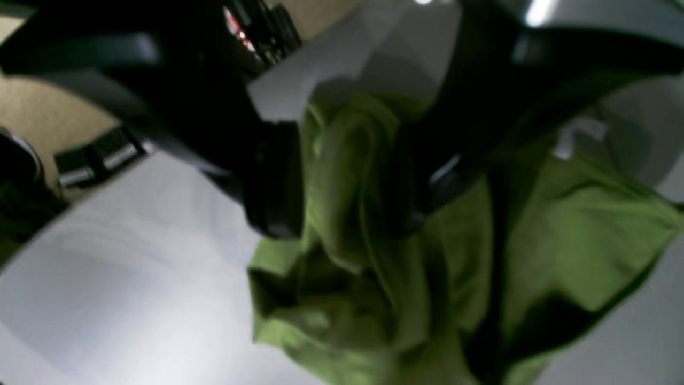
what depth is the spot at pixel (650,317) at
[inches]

9.6 inches or so.

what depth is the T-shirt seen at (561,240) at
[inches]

6.5 inches or so.

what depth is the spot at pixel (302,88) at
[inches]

6.8 inches or so.

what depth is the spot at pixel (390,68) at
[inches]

6.9 inches or so.

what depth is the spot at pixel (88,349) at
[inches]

7.8 inches or so.

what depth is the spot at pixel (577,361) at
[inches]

9.6 inches or so.

